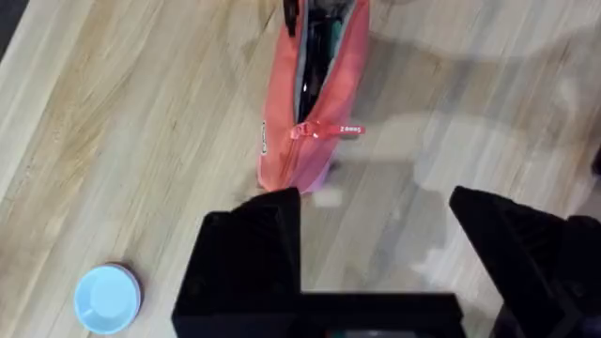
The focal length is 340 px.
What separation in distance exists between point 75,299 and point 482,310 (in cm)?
47.3

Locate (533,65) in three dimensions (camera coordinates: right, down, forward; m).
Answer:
(0.271, -0.123, 0.392)

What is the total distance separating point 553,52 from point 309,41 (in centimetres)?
28.1

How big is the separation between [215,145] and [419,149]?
24.4cm

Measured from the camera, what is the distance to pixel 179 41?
0.434 metres

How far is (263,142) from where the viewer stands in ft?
1.232

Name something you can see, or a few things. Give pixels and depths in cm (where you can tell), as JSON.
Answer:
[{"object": "small light-blue round lid", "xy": [107, 299], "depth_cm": 41.2}, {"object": "bag", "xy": [315, 94]}]

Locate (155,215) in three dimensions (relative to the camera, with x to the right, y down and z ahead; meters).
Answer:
(-0.176, 0.053, 0.423)

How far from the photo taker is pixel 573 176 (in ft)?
1.253

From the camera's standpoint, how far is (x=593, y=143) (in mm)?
382

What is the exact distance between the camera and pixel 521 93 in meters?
0.392

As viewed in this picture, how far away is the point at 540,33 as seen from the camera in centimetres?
39.4

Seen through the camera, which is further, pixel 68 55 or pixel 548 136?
pixel 68 55

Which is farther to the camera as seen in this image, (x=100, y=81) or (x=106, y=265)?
(x=100, y=81)

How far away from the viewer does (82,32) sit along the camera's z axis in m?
0.448

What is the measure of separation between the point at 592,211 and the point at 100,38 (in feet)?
2.054

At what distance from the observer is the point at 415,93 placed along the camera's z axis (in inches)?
15.86

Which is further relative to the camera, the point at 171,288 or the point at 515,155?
the point at 171,288
